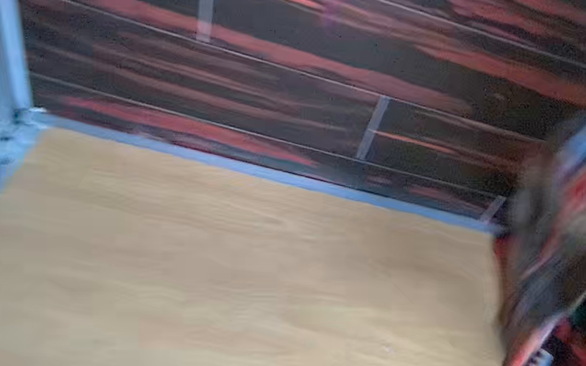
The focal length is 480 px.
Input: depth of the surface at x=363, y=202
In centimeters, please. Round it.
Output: Approx. 68cm
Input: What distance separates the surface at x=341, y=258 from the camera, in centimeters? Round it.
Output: Approx. 60cm
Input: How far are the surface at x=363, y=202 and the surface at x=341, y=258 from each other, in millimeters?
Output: Approx. 104mm
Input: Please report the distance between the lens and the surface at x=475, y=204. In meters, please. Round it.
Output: Approx. 0.71m
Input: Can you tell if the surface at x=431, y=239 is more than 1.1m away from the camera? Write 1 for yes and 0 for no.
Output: 0
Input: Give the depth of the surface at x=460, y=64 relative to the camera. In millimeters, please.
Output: Approx. 551mm
